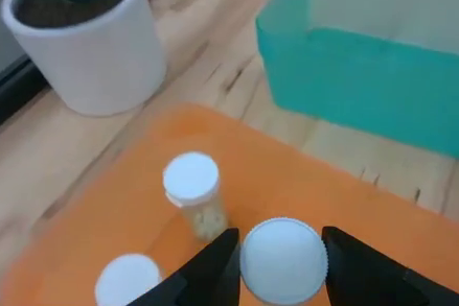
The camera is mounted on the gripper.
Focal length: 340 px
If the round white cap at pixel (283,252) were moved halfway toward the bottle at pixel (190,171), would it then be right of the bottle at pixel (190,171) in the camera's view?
yes
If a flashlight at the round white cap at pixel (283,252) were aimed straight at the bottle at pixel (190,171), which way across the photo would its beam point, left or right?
left
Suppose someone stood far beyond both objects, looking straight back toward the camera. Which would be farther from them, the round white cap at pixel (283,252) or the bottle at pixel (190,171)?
the round white cap
